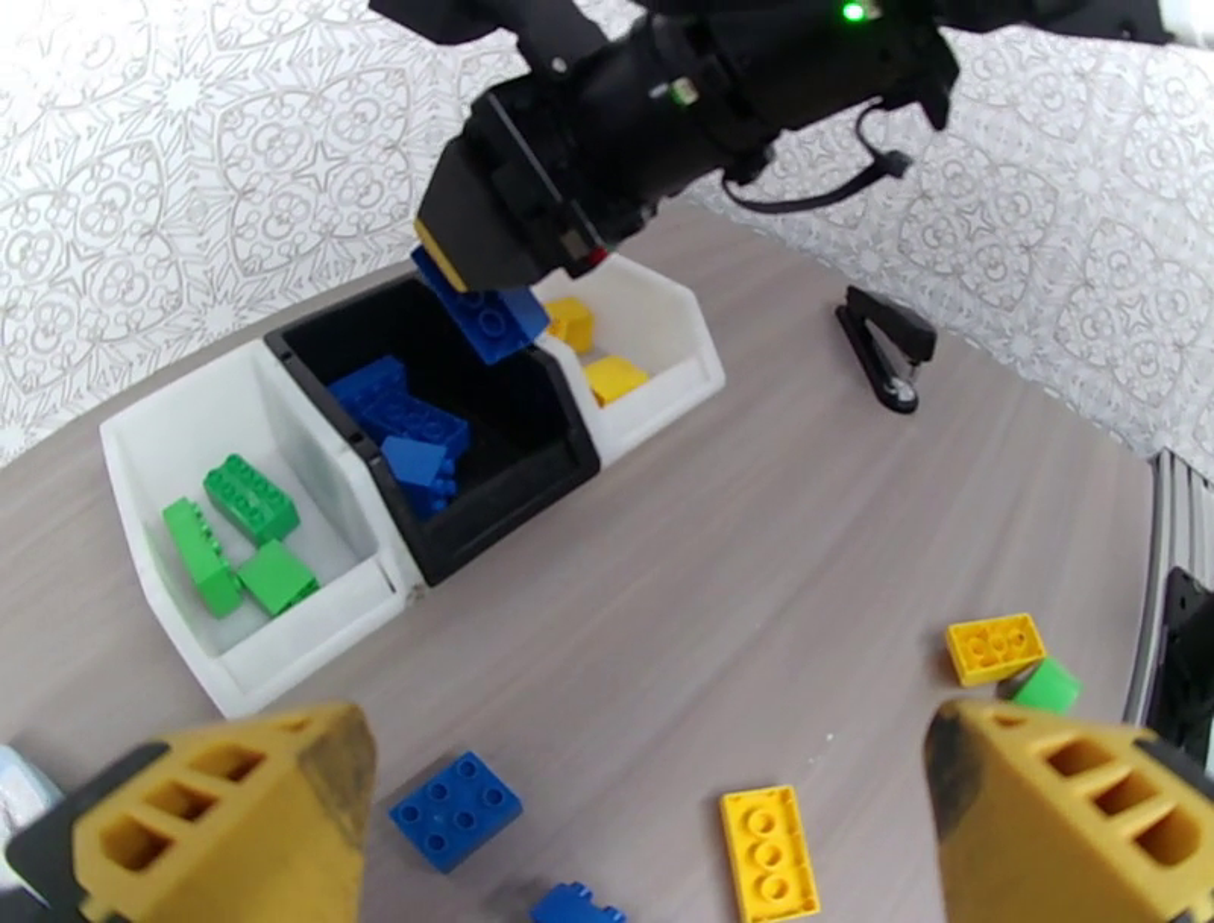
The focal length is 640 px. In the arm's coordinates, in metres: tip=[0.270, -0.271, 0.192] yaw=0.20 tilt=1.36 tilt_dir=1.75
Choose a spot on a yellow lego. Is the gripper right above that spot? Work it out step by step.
Yellow lego: at (765, 838)
Where the gripper would land: (590, 892)
Offset right in the image ≈ 0.075 m
Offset up in the image ≈ 0.028 m
Image right, in the arm's axes = (cos(yaw), sin(yaw)) = (cos(0.20), sin(0.20)) = (0.980, 0.199)
Image up, in the arm's axes = (-sin(yaw), cos(yaw)) = (-0.199, 0.980)
Move = offset right × image right + offset up × image up = 0.075 × (0.980, 0.199) + 0.028 × (-0.199, 0.980) = (0.068, 0.042) m
Target = tip + move = (0.270, -0.271) + (0.068, 0.042) = (0.338, -0.229) m
Length of the move = √(0.068² + 0.042²) = 0.080 m
Lined up (within 0.02 m)? 0.080 ≥ 0.02, so no
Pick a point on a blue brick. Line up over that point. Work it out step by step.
Blue brick: at (465, 805)
Where the gripper would land: (590, 892)
Offset right in the image ≈ -0.051 m
Offset up in the image ≈ 0.035 m
Image right, in the arm's axes = (cos(yaw), sin(yaw)) = (cos(0.20), sin(0.20)) = (0.980, 0.199)
Image up, in the arm's axes = (-sin(yaw), cos(yaw)) = (-0.199, 0.980)
Move = offset right × image right + offset up × image up = -0.051 × (0.980, 0.199) + 0.035 × (-0.199, 0.980) = (-0.057, 0.024) m
Target = tip + move = (0.270, -0.271) + (-0.057, 0.024) = (0.213, -0.247) m
Length of the move = √((-0.057)² + 0.024²) = 0.062 m
Lined up before moving (within 0.02 m)? 0.062 ≥ 0.02, so no
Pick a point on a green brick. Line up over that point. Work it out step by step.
Green brick: at (251, 501)
Where the gripper would land: (590, 892)
Offset right in the image ≈ -0.202 m
Offset up in the image ≈ 0.177 m
Image right, in the arm's axes = (cos(yaw), sin(yaw)) = (cos(0.20), sin(0.20)) = (0.980, 0.199)
Image up, in the arm's axes = (-sin(yaw), cos(yaw)) = (-0.199, 0.980)
Move = offset right × image right + offset up × image up = -0.202 × (0.980, 0.199) + 0.177 × (-0.199, 0.980) = (-0.233, 0.133) m
Target = tip + move = (0.270, -0.271) + (-0.233, 0.133) = (0.037, -0.138) m
Length of the move = √((-0.233)² + 0.133²) = 0.268 m
Lined up before moving (within 0.02 m)? 0.268 ≥ 0.02, so no
